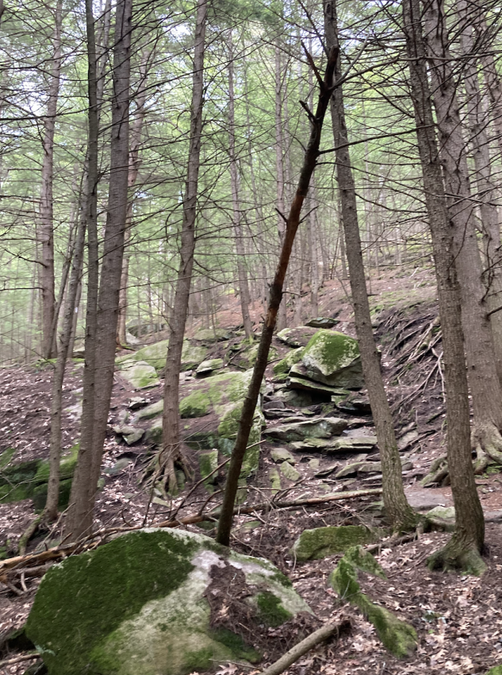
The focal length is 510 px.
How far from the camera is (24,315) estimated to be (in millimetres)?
37871

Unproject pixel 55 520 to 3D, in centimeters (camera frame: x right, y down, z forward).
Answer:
(-313, 295, 818)

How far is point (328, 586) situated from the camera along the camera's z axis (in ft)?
16.0

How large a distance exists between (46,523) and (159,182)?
18.4 feet

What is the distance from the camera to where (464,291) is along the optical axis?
8.10 metres

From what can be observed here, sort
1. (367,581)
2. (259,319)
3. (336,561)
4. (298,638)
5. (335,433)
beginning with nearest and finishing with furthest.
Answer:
(298,638)
(367,581)
(336,561)
(335,433)
(259,319)

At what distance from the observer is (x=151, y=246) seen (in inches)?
1036

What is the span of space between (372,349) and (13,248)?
1012 inches

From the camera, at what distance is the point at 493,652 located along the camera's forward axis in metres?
3.33

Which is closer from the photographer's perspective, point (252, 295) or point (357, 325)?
point (357, 325)

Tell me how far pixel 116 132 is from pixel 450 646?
7.60 meters

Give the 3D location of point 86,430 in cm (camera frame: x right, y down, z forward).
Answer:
(-223, 128, 695)

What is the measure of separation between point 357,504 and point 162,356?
9.71 meters

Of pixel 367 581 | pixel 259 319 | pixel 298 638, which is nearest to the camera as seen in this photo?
pixel 298 638

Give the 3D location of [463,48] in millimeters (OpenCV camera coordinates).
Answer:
(3204, -4337, 7672)

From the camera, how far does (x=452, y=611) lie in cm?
402

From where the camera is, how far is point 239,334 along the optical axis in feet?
62.2

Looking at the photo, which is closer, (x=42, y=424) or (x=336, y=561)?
(x=336, y=561)

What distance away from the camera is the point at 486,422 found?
7.68 metres

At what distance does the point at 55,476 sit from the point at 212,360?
7.91 m

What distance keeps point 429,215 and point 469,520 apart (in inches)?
116

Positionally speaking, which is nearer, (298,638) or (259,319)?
(298,638)

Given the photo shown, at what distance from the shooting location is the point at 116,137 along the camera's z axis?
7.56 m
